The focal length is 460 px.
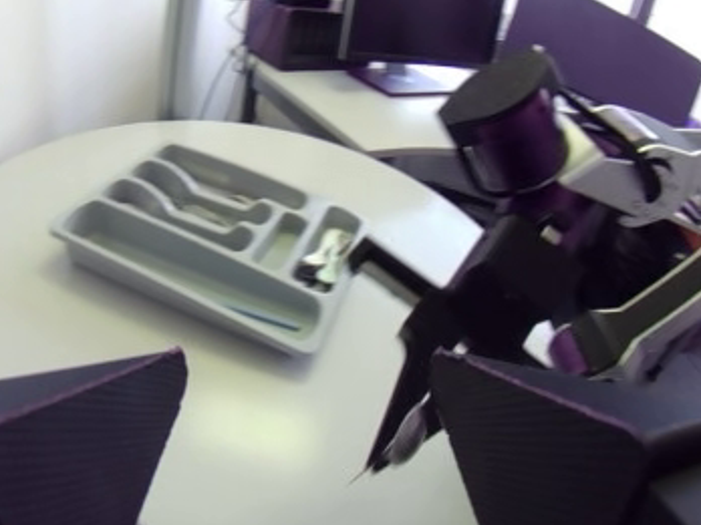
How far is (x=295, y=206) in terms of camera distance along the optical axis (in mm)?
686

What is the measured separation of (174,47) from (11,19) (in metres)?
0.34

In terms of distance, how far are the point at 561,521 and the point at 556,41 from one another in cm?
176.2

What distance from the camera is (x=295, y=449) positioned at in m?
0.41

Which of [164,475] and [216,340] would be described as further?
[216,340]

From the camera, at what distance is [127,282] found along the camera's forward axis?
49.3 cm

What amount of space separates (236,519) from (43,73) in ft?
2.81

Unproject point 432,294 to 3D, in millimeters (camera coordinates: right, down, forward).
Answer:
(42, 17, 232)

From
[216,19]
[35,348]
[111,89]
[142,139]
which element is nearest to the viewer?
[35,348]

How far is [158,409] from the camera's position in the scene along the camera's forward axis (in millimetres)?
92

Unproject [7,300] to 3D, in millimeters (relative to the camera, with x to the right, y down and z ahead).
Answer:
(-408, 50, 434)

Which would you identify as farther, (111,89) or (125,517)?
(111,89)

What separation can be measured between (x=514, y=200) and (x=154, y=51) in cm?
118.1

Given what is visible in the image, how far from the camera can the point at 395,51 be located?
1.21 m

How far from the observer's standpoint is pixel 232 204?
64.5cm

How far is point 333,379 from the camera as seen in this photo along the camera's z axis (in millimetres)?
487

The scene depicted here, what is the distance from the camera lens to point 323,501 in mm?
376

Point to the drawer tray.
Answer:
(216, 244)
